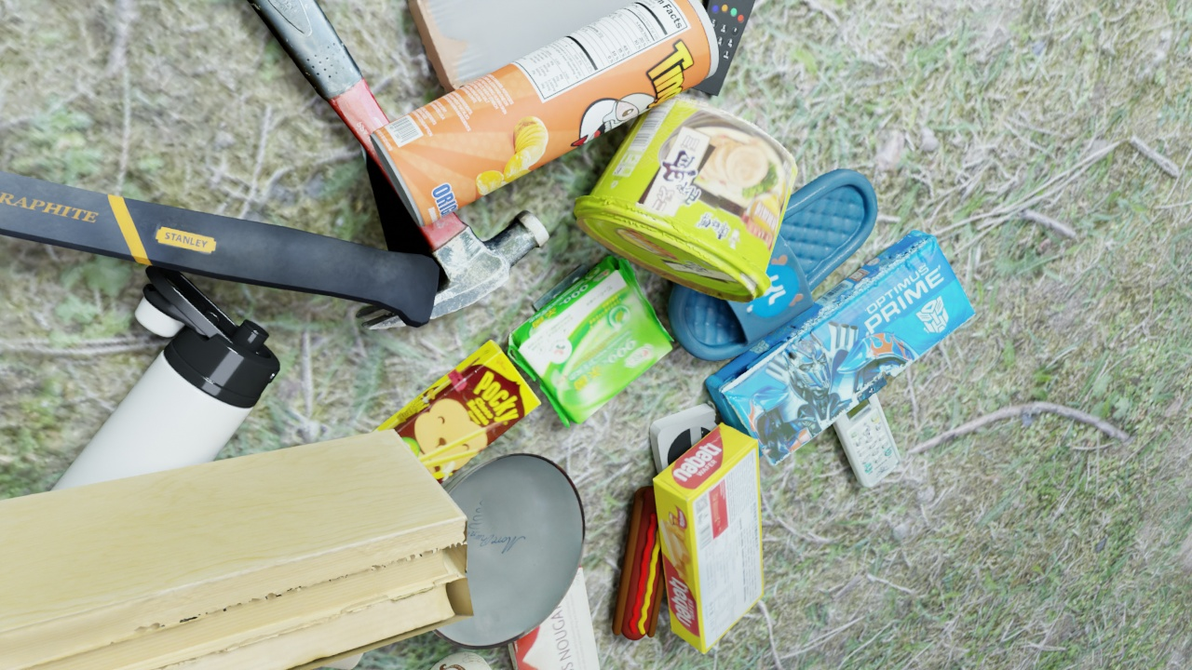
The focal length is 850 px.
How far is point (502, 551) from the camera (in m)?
0.634
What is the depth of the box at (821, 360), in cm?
75.1
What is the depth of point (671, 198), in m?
0.545
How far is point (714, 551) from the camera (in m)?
0.732
